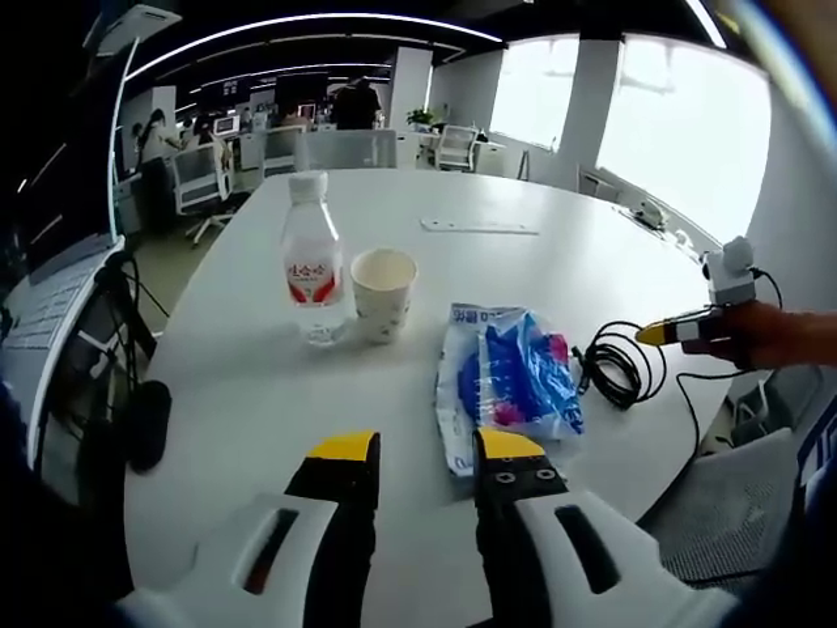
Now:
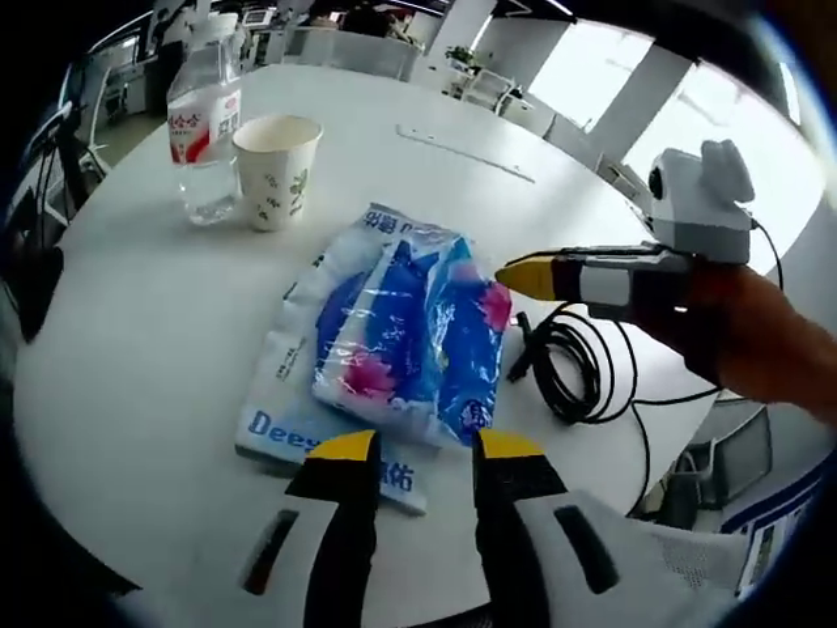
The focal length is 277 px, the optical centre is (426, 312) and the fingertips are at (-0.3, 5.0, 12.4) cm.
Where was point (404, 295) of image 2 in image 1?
[506, 361]
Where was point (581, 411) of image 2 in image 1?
[632, 396]
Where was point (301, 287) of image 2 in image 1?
[442, 376]
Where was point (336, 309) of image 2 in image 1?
[470, 382]
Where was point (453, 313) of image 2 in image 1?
[540, 362]
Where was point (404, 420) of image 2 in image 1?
[540, 428]
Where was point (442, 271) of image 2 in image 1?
[524, 338]
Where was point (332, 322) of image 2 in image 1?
[472, 391]
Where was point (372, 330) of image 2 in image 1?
[498, 388]
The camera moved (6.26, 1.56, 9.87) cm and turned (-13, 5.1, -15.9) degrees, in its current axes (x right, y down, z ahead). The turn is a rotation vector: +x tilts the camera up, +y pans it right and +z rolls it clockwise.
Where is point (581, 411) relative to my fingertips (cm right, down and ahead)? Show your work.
Match in image 1: (632, 396)
Lens distortion: too large to triangulate
Estimated depth ≈ 19.4 cm
Right of the camera ≈ 12.9 cm
Down from the camera ≈ 8.3 cm
From the fingertips = (right, down, depth) - fingertips = (12.9, 8.3, 19.4) - (-0.3, 5.0, 12.4) = (13.2, 3.3, 7.0) cm
Is that point where the fingertips would close? no
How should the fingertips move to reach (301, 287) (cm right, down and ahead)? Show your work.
Match in image 1: (442, 376)
Lens distortion: too large to triangulate
Estimated depth ≈ 16.4 cm
Right of the camera ≈ -8.0 cm
Down from the camera ≈ -1.6 cm
From the fingertips = (right, down, depth) - fingertips = (-8.0, -1.6, 16.4) - (-0.3, 5.0, 12.4) = (-7.7, -6.6, 4.0) cm
Is that point where the fingertips would close? no
